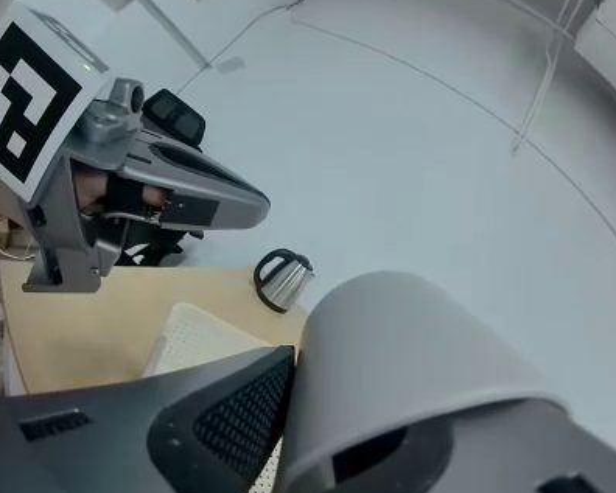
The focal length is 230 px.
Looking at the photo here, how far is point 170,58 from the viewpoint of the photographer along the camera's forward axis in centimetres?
111.1

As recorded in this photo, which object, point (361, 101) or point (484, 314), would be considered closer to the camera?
point (484, 314)

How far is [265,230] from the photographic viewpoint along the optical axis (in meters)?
1.185

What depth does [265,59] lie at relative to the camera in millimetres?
1270

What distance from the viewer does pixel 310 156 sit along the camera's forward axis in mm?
1146

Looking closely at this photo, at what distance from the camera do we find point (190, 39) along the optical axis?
43.14 inches

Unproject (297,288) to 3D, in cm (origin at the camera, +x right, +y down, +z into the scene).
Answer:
(-3.7, 15.8, 87.4)

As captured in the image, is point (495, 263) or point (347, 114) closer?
point (495, 263)

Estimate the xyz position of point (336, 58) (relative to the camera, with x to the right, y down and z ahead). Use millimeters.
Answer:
(178, -1098, 1145)

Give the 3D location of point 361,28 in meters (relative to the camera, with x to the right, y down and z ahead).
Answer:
(0.347, -1.338, 1.113)

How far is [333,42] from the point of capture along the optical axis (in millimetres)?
1156

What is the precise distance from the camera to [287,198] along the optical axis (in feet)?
3.816

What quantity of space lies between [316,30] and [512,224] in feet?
5.245

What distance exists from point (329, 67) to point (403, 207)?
3.011ft

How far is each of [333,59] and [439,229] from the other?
1114 mm

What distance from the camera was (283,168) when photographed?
1.178m

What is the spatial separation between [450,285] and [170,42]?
206.9cm

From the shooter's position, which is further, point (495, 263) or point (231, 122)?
point (231, 122)

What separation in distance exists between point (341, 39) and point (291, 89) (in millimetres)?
468

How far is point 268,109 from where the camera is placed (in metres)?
1.231

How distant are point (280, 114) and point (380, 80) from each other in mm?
580
